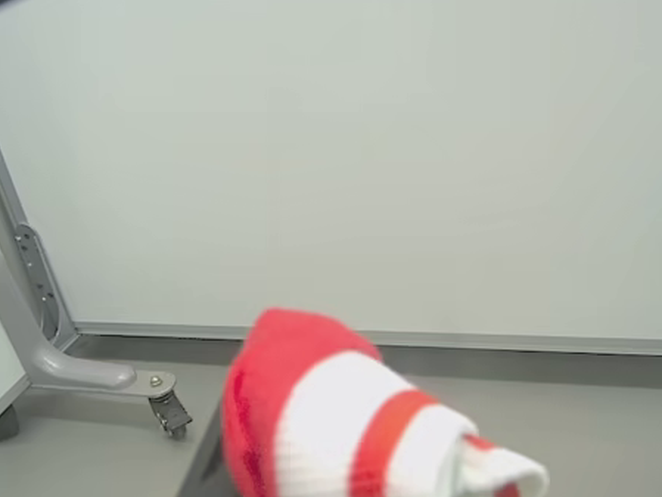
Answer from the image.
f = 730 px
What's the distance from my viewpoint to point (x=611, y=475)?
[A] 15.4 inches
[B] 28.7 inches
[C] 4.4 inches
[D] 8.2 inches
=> B
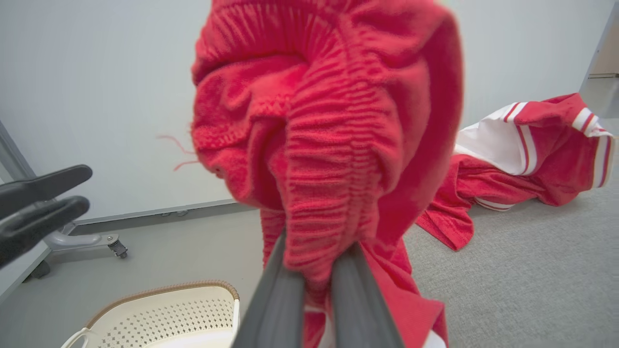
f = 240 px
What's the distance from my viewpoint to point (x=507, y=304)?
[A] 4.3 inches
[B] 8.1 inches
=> B
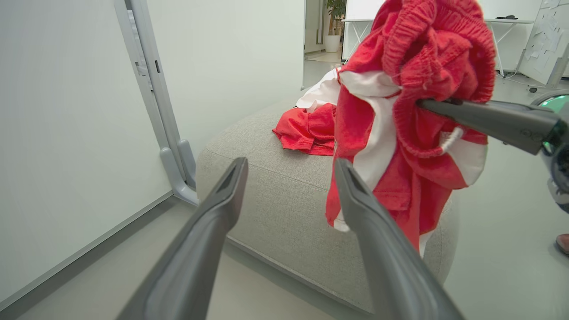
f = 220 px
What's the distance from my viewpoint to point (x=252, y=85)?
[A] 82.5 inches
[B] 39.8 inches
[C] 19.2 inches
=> B
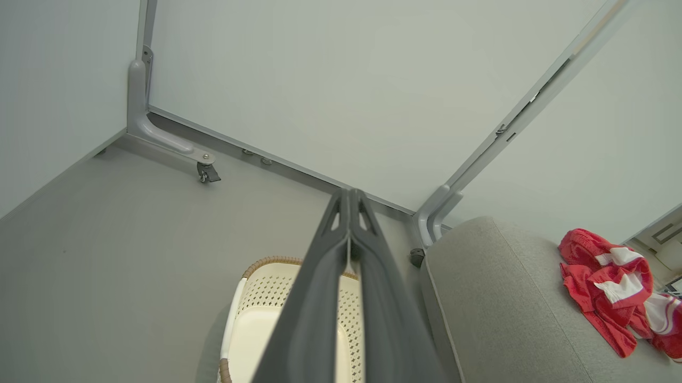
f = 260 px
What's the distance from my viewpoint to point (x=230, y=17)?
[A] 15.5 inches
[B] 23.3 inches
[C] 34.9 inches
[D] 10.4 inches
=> B
